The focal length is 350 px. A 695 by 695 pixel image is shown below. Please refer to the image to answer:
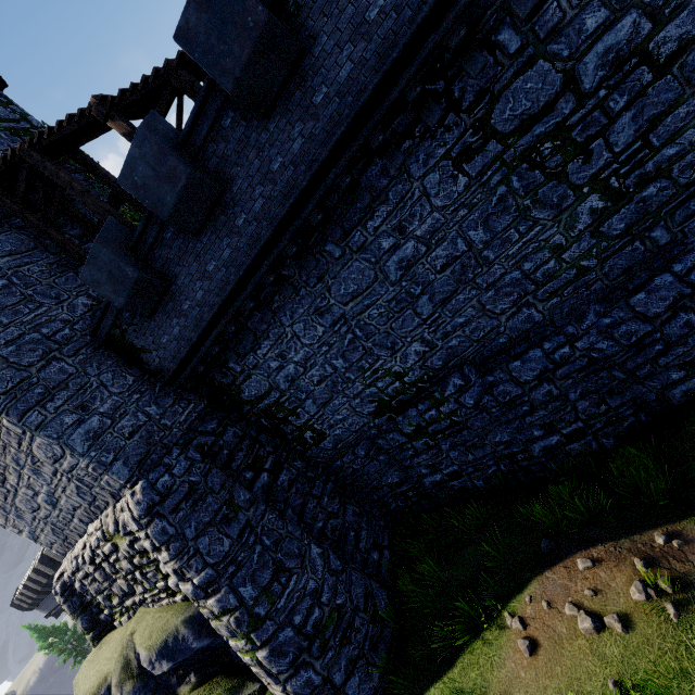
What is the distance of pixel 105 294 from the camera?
353 inches

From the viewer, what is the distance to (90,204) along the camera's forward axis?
33.6ft

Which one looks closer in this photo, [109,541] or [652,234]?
[652,234]

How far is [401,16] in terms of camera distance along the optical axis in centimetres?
577

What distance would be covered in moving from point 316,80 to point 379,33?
1293mm

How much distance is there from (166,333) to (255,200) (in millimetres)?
4876

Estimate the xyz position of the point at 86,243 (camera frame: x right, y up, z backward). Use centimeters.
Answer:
(-919, 365, -1223)

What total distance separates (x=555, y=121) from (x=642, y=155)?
5.99ft

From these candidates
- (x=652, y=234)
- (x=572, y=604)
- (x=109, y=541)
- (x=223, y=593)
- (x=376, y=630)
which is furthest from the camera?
(x=109, y=541)

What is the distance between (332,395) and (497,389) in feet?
15.8

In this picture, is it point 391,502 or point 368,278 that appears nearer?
point 368,278

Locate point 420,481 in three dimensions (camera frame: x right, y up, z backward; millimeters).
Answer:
(2487, -4550, -11789)

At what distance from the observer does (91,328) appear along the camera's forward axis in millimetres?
10375

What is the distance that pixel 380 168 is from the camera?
24.4 ft

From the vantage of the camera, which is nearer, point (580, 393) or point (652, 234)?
point (652, 234)

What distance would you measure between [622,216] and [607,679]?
27.1 feet

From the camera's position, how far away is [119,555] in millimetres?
10500

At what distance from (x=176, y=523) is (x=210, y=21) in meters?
10.4

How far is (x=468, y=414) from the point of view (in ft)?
31.7

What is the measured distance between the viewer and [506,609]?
23.5 feet

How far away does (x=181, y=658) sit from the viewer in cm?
945

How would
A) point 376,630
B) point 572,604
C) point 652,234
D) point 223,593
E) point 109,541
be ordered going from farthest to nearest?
point 109,541, point 376,630, point 223,593, point 652,234, point 572,604

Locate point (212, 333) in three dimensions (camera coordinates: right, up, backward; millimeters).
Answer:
(-3869, 388, -9945)
